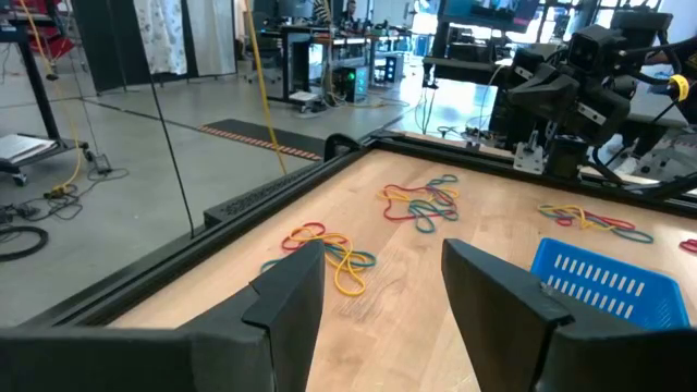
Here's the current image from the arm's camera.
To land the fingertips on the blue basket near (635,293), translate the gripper 26.0 cm to the right, 14.2 cm down and 18.7 cm forward.
